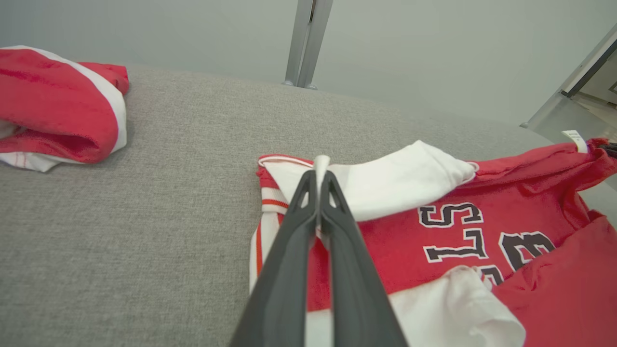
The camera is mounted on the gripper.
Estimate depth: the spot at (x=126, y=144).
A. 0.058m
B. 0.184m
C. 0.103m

B.

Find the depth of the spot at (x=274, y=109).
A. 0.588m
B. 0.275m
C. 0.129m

B.

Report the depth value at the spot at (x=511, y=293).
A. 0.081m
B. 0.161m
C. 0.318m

B.

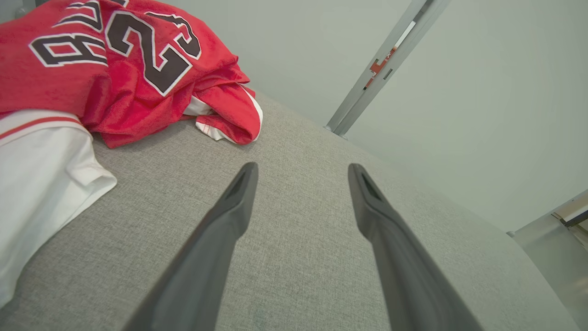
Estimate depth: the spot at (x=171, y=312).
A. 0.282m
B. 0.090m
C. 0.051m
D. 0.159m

C.

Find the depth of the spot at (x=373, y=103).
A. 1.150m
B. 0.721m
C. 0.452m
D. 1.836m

B.

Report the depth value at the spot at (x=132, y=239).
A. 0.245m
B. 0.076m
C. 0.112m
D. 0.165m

D.

